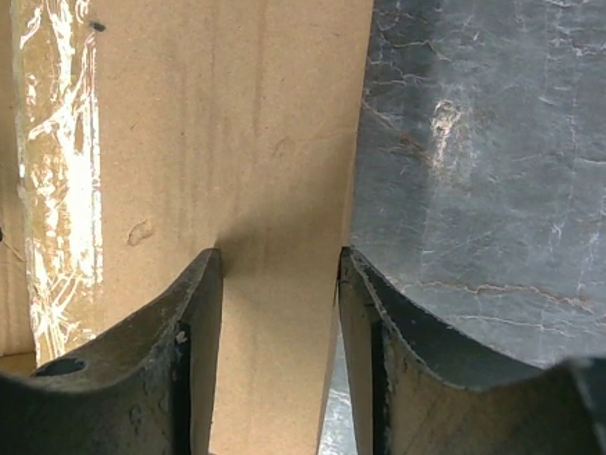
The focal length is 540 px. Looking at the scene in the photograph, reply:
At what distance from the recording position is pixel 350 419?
0.222 metres

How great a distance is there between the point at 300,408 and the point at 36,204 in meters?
0.095

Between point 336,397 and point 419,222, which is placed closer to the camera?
point 419,222

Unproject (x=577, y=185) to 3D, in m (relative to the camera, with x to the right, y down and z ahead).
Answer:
(0.090, -0.014, 0.178)

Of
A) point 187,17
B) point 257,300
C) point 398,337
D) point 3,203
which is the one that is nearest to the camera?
point 398,337

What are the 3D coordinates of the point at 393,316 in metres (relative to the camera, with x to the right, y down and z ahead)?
(0.016, 0.016, 0.099)

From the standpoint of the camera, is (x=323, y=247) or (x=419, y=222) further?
(x=419, y=222)

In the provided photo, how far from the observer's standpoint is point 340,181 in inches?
5.35

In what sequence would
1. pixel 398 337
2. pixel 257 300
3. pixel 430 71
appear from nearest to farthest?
pixel 398 337 < pixel 257 300 < pixel 430 71

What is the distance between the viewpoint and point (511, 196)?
0.182 meters

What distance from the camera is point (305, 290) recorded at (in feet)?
0.484

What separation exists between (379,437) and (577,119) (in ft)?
0.422

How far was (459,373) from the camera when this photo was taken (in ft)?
0.236

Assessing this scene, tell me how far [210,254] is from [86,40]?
63mm

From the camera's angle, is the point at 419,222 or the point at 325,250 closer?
the point at 325,250

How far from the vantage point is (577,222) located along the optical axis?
18.2cm

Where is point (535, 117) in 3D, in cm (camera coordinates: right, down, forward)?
(7.4, -3.5, 17.3)

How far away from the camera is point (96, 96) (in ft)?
0.453

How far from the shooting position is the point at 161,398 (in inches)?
3.02

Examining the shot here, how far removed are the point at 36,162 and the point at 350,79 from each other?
0.290 ft

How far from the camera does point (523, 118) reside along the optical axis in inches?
6.83

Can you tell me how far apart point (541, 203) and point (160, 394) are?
0.149 metres
